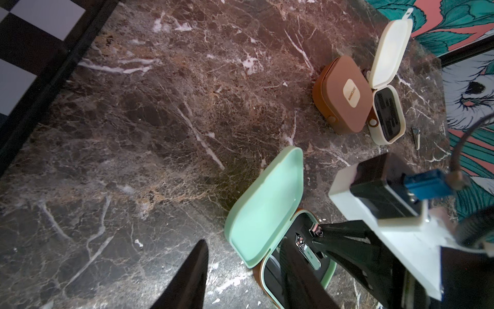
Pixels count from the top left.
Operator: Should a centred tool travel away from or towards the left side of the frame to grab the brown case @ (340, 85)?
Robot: away from
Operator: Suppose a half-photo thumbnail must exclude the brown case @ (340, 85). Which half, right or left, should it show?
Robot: left
